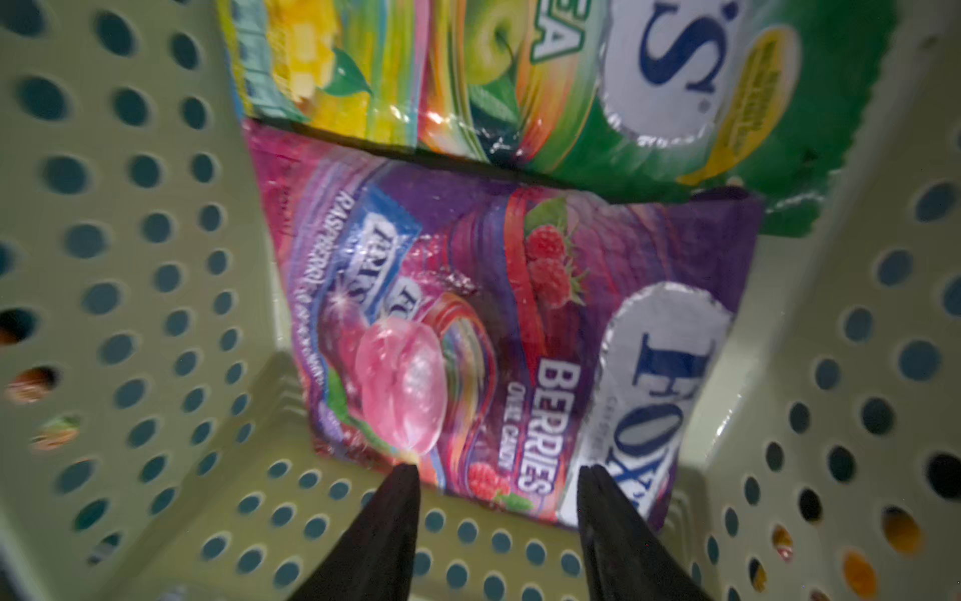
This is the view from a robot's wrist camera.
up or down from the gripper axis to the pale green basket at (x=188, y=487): Down.
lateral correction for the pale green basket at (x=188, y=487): Left.
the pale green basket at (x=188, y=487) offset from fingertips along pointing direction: 0.019 m.
